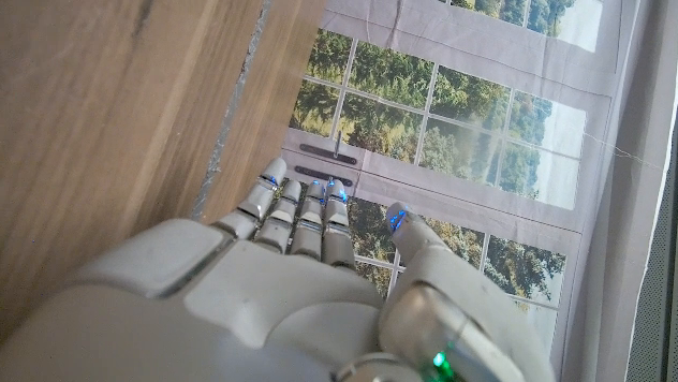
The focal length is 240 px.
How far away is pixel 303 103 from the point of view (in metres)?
0.529

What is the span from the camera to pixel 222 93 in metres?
0.220

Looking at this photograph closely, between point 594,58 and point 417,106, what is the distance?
0.478 metres

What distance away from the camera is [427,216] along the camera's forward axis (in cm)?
52.8

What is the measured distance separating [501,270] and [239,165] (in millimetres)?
577

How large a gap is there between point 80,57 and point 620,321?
0.921m

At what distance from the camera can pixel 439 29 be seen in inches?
22.73

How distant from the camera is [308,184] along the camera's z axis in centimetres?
50.8

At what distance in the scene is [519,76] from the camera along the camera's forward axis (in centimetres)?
58.0

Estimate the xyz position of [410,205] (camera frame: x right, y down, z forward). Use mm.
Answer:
(158, 30, 527)

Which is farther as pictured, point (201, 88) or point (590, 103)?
point (590, 103)

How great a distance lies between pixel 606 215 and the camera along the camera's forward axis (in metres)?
0.559

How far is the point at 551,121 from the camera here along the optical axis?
575 millimetres

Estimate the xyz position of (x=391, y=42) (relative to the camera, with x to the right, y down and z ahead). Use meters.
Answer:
(0.121, -0.317, 0.565)

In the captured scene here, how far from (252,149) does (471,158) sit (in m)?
0.476

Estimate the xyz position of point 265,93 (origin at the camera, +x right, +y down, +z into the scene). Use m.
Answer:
(-0.098, -0.120, 0.327)

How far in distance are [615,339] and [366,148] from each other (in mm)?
692

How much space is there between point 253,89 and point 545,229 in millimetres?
666

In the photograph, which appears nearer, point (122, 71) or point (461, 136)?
point (122, 71)

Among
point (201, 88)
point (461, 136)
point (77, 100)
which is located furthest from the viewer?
point (461, 136)

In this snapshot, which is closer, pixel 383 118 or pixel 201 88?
pixel 201 88

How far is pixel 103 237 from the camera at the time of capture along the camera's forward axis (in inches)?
5.34

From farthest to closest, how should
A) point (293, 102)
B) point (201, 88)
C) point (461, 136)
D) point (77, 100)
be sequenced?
1. point (461, 136)
2. point (293, 102)
3. point (201, 88)
4. point (77, 100)
